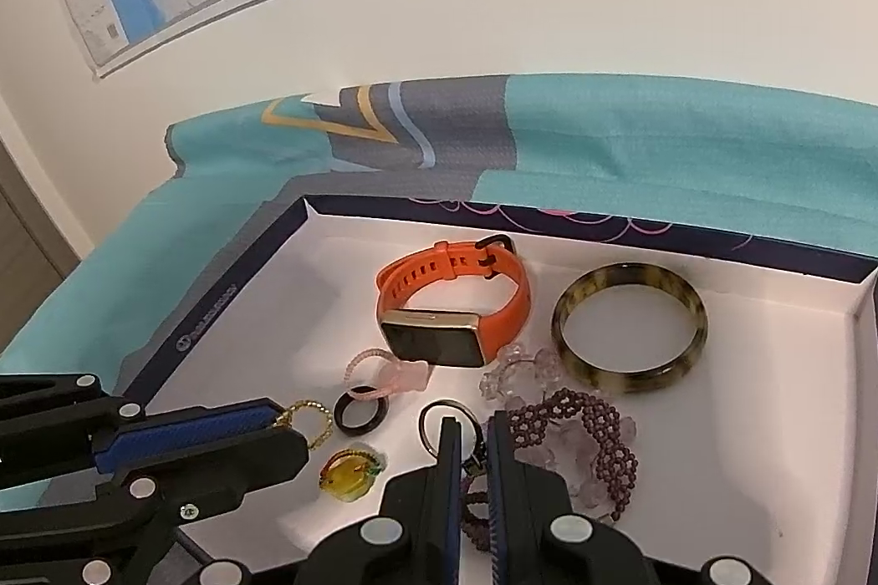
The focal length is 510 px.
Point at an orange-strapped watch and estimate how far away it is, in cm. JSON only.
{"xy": [464, 340], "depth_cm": 19.3}
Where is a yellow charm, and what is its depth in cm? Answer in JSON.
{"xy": [348, 476], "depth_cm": 17.2}
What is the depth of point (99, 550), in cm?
8.3
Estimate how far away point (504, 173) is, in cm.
31.9
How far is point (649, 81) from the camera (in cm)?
25.8
